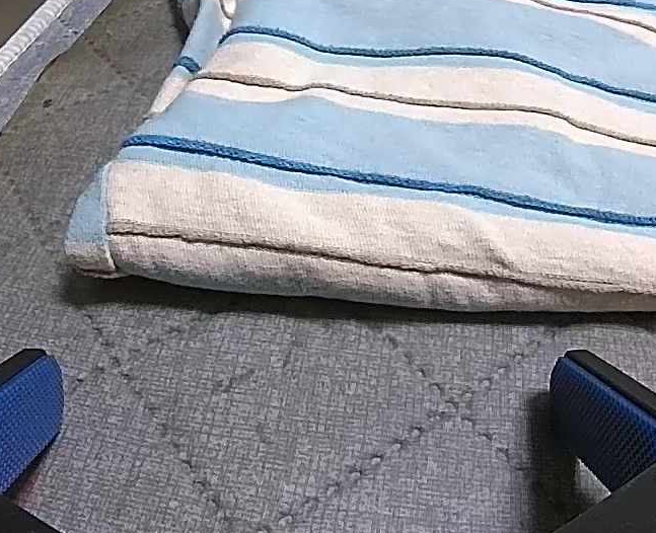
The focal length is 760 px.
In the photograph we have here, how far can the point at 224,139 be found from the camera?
0.583 feet

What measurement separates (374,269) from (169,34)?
5.94 inches

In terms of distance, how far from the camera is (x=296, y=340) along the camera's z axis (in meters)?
0.169

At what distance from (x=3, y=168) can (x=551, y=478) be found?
0.560 feet

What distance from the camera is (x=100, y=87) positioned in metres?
0.241

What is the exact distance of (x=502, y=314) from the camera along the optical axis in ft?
0.575

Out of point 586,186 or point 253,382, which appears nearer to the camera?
point 253,382

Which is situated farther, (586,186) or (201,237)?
(586,186)

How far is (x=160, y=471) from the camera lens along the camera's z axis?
5.70 inches

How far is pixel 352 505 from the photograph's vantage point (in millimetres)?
141

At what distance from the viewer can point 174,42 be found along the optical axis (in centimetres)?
26.3

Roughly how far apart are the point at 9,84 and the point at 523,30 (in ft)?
0.564

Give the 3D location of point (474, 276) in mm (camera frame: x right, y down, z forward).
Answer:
(32, 2, 166)

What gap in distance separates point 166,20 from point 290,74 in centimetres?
9.6

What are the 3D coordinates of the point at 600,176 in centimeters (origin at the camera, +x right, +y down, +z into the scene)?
(7.1, -2.2, 18.9)

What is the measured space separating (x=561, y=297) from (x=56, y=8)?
0.725 feet

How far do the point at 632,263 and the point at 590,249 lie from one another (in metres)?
0.011

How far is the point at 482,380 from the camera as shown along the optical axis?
16.2 centimetres

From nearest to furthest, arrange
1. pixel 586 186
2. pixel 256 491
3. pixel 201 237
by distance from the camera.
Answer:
1. pixel 256 491
2. pixel 201 237
3. pixel 586 186

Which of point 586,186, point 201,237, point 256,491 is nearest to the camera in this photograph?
point 256,491

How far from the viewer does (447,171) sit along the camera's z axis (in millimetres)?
179

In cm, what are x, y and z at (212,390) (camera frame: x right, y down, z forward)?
(-2.4, 2.7, 15.9)

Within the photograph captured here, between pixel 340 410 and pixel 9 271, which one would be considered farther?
pixel 9 271
